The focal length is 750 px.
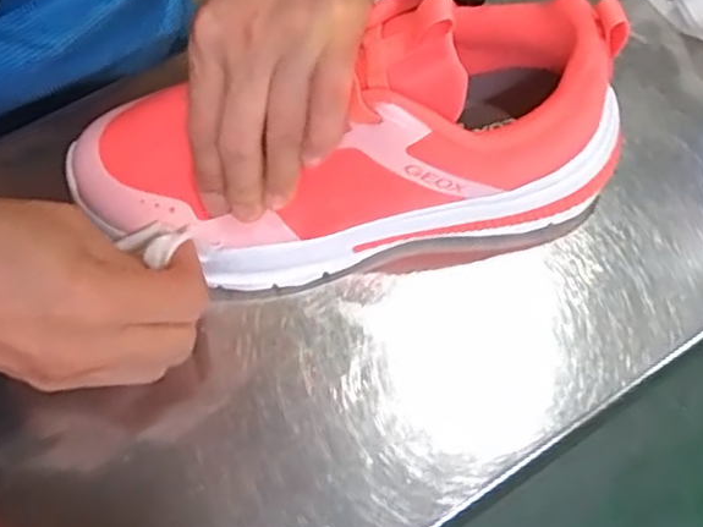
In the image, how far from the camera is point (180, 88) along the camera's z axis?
330 millimetres

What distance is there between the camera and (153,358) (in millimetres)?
292

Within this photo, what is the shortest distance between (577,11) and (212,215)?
17.3 cm

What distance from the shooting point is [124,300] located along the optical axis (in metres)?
0.271

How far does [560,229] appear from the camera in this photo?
0.364 metres

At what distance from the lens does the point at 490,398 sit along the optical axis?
40.6 cm

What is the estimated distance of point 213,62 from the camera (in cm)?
28.0

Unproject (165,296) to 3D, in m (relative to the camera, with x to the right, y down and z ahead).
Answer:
(-0.070, 0.010, 0.286)

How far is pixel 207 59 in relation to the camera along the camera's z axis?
0.920ft

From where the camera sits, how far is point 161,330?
28.8 centimetres

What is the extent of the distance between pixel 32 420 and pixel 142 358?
0.146 metres

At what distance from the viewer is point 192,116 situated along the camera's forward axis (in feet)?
0.975

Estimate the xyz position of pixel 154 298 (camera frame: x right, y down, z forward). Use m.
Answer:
(-0.073, 0.011, 0.282)

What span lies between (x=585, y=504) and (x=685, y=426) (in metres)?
0.059

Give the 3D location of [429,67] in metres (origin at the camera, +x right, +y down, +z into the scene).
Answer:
(0.029, -0.074, 0.271)

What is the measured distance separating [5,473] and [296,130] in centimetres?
23.3
